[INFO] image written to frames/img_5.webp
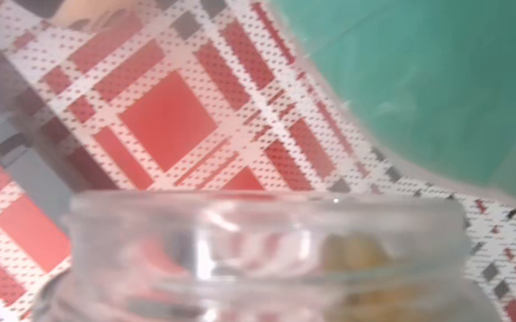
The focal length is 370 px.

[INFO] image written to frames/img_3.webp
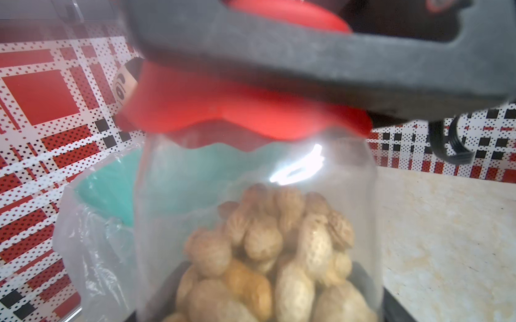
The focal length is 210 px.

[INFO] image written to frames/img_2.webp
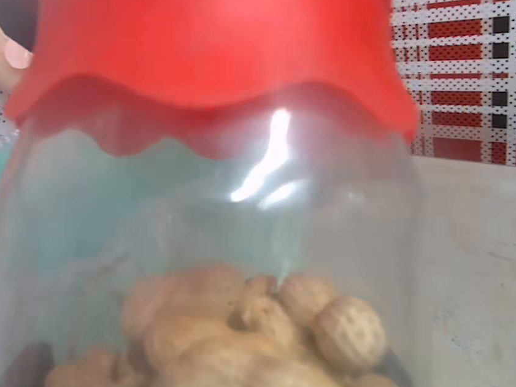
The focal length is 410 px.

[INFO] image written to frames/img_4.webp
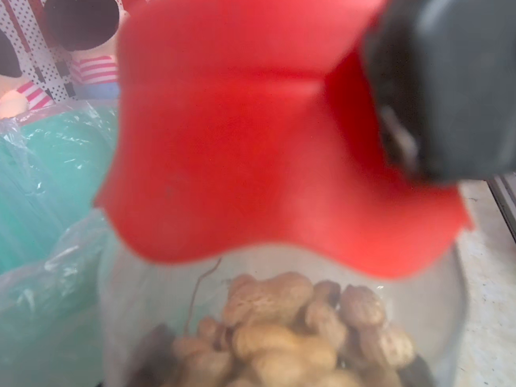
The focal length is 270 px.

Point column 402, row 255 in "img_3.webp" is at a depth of 358 mm.
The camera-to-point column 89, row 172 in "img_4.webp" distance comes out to 302 mm.
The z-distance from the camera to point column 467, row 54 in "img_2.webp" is 626 mm.
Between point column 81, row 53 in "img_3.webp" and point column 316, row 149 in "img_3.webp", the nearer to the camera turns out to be point column 316, row 149 in "img_3.webp".
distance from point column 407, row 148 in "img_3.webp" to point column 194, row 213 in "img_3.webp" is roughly 709 mm
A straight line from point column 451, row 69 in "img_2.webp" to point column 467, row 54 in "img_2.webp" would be 29 mm long.
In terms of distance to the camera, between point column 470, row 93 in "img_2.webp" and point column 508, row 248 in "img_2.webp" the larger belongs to point column 470, row 93 in "img_2.webp".
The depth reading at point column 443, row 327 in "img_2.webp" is 432 mm.
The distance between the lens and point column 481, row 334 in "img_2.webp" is 421 mm.
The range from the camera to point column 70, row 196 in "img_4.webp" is 293 mm.
